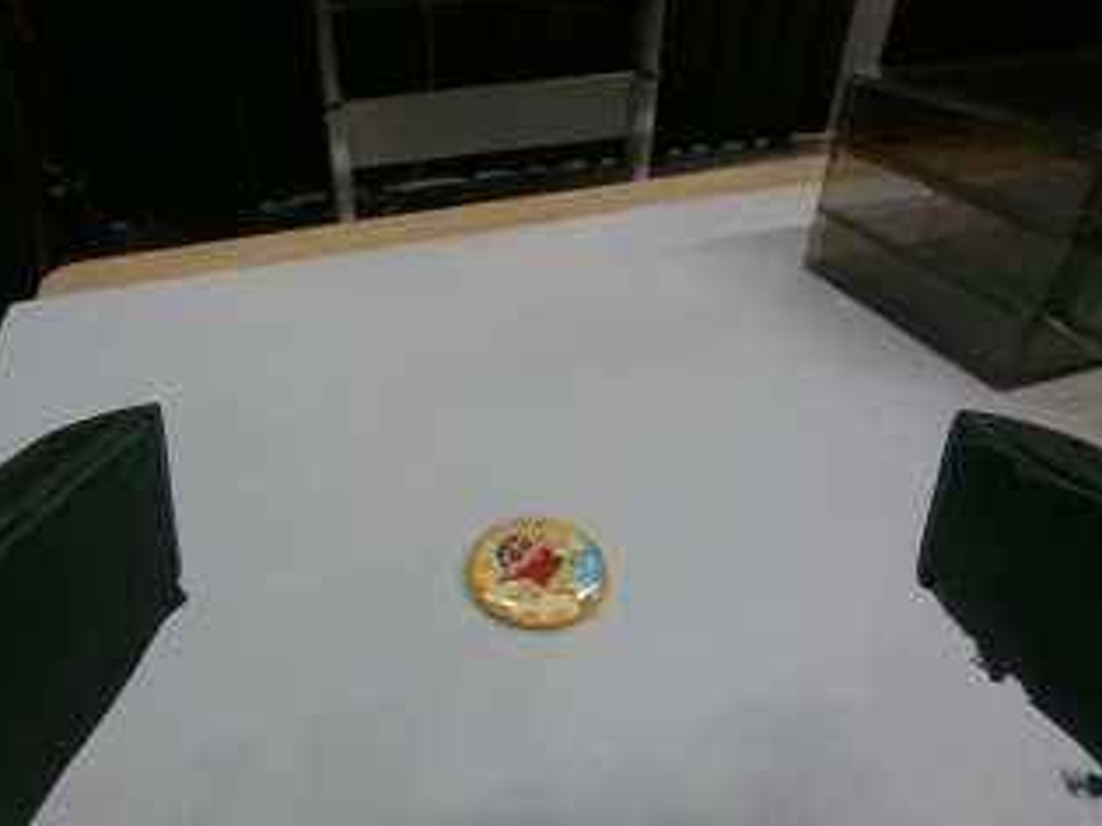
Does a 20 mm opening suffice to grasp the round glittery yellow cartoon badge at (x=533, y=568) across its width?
No

